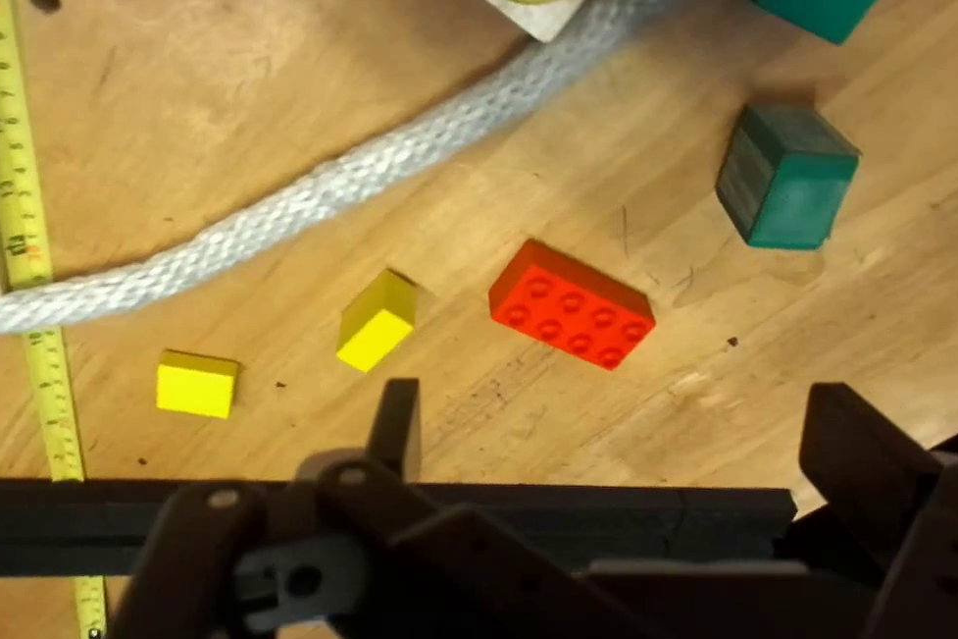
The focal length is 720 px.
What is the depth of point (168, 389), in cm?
32.4
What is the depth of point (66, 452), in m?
0.36
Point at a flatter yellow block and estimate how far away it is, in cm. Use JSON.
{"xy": [196, 384], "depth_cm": 32.3}
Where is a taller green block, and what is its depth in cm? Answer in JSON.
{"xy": [788, 179], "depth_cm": 23.8}
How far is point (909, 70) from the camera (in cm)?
25.9
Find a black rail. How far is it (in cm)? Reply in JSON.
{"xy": [593, 522], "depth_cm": 39.5}
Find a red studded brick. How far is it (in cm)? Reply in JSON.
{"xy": [574, 304], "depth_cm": 29.2}
